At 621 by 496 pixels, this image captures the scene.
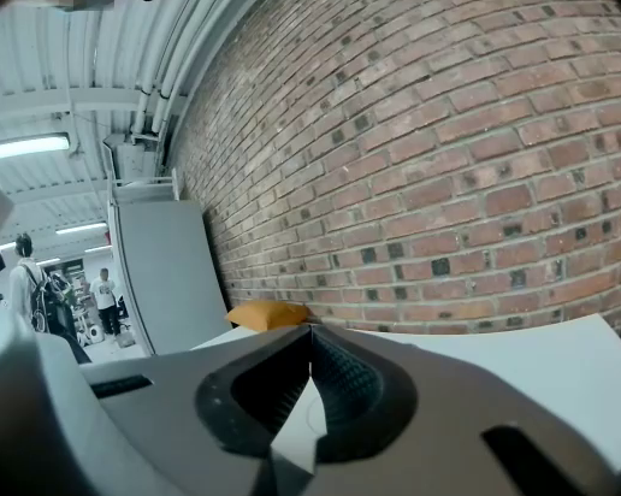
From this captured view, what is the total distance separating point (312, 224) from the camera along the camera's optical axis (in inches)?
23.69

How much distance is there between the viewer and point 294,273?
0.712 metres

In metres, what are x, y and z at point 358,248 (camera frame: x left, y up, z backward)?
(-0.137, -0.002, -0.517)

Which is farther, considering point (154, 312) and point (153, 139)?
point (153, 139)

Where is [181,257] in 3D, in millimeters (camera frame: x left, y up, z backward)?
(757, -59, -935)

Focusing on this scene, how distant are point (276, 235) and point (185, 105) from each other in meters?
1.821

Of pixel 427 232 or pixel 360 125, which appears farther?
pixel 360 125

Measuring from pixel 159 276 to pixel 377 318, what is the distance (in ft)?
3.525

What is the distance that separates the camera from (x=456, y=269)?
0.361m

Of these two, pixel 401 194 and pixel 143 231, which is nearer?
pixel 401 194

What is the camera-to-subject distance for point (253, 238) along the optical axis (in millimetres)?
847

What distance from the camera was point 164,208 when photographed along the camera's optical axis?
889 mm

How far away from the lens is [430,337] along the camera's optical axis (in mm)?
396

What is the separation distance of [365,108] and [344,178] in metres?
0.203

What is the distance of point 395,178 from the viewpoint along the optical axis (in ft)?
1.339

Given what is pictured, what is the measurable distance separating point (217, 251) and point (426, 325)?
122.3 cm

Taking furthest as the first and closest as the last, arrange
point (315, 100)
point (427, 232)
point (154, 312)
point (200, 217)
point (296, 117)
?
point (200, 217) → point (154, 312) → point (296, 117) → point (315, 100) → point (427, 232)

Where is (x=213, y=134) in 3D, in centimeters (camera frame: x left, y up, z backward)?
(61.1, 71.3, -94.6)

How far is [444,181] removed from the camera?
1.116 feet

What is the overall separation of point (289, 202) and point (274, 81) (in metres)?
0.519

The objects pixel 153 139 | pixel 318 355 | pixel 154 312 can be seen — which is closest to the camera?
pixel 318 355

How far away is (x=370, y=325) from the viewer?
54.1 cm

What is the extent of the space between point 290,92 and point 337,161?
355 mm
